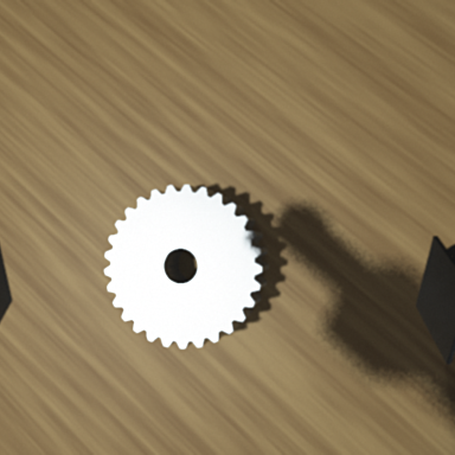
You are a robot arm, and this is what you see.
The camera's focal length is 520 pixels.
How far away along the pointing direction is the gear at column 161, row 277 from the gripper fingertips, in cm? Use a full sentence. The remaining forward travel before the fingers are even with the gear at column 161, row 277 is 7.9 centimeters.
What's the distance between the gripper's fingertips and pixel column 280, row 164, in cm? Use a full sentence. The Euclidean distance from the gripper fingertips to pixel column 280, row 164 is 11.7 centimeters.
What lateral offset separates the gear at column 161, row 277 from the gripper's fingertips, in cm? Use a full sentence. The side offset from the fingertips to the gear at column 161, row 277 works out to 1.9 centimeters to the left.
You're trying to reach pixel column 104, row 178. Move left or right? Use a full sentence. In the photo, pixel column 104, row 178 is found to the left of the gripper.
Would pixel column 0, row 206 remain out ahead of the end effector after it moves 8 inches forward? no
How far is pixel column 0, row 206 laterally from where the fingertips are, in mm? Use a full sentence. The sideways correction needed to align the end effector with pixel column 0, row 206 is 94 millimeters to the left.
